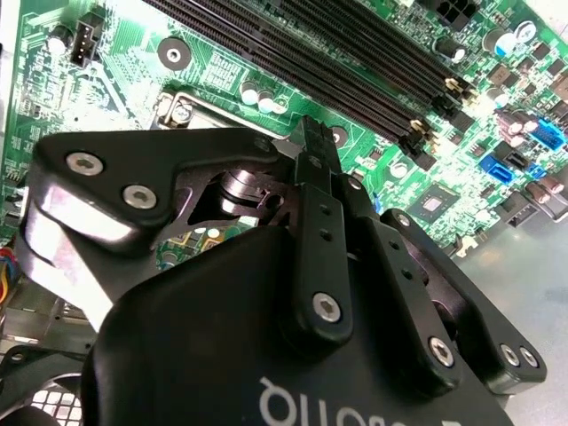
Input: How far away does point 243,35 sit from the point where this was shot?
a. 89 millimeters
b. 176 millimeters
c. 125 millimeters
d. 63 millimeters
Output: c
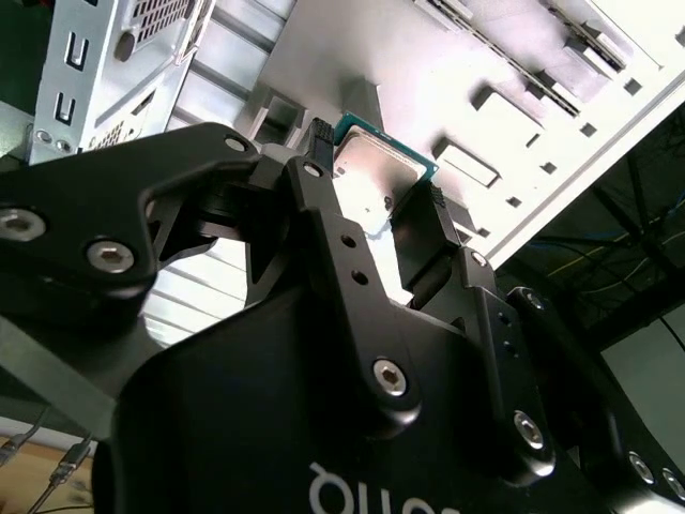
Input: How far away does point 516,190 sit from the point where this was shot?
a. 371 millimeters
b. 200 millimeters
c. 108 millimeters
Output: a
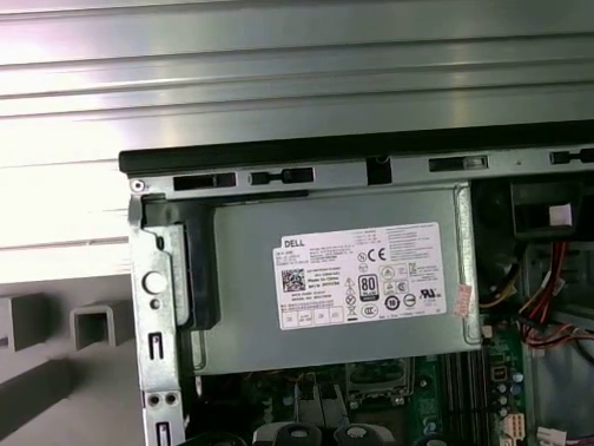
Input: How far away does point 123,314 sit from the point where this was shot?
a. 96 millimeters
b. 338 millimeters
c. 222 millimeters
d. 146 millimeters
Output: b
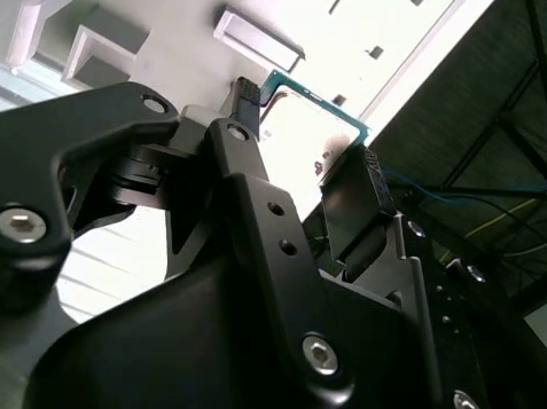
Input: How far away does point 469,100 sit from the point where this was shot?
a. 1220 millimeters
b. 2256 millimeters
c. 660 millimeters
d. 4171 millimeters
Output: a
